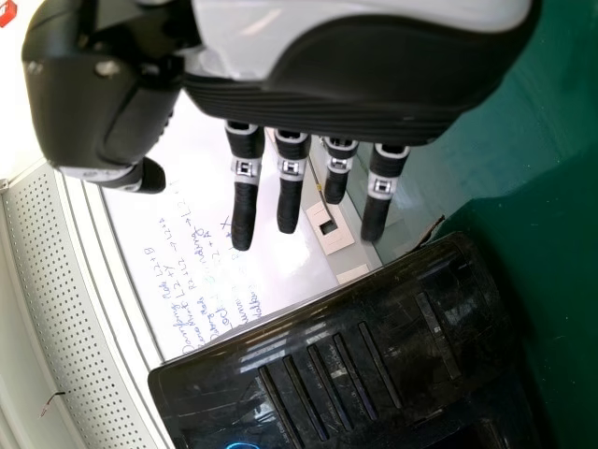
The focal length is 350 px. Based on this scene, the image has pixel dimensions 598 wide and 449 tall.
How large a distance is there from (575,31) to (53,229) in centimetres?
88.9

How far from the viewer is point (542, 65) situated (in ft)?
0.396

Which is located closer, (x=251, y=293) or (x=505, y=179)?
(x=505, y=179)

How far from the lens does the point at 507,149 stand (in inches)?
6.74

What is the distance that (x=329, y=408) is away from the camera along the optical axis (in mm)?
204

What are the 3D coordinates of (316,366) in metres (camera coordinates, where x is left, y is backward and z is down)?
(0.006, -0.212, 0.094)

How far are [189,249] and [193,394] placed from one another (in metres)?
0.525

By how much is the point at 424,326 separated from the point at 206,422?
6.29 inches

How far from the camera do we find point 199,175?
707 mm

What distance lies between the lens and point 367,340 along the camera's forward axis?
21.4cm

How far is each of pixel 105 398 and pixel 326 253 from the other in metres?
0.566

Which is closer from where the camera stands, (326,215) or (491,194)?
(491,194)

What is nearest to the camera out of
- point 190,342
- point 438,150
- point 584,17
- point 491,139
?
point 584,17

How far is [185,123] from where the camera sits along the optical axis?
0.716 meters

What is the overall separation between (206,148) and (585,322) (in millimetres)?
715

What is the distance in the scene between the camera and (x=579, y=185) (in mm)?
128

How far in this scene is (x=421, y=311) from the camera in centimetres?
21.8

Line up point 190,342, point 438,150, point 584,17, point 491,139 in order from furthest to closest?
1. point 190,342
2. point 438,150
3. point 491,139
4. point 584,17

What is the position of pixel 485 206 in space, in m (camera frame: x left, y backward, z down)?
(-0.107, -0.219, -0.009)

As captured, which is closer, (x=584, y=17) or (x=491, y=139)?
(x=584, y=17)

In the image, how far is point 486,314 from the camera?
0.706 feet

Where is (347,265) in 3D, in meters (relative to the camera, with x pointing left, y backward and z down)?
(-0.044, -0.689, 0.091)

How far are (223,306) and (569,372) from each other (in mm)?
628
